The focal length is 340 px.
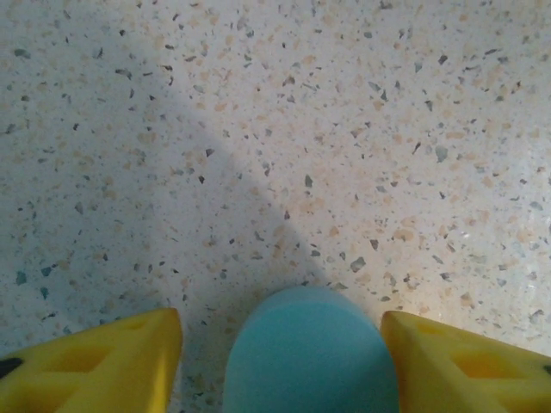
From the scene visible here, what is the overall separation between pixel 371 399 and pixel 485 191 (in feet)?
0.214

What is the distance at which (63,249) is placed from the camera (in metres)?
0.105

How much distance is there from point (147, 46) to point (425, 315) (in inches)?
4.61

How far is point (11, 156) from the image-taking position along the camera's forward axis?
0.107m

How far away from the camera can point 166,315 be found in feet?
0.280

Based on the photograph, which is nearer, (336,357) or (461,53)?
(336,357)

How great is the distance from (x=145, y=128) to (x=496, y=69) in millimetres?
105

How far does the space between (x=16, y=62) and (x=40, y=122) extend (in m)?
0.021

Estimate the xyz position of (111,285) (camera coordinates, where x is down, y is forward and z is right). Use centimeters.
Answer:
(2.5, 10.4, -5.1)

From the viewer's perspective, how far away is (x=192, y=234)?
10.2 cm

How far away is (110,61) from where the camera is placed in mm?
105

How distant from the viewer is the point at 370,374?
0.242ft

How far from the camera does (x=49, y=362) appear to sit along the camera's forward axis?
0.064 meters

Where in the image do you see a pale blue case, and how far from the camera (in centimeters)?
(310, 353), 7.4 centimeters

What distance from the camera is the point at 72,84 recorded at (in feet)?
0.346

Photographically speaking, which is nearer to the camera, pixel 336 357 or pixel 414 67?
pixel 336 357

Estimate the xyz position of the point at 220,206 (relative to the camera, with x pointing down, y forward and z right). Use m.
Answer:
(0.000, 0.101, -0.016)
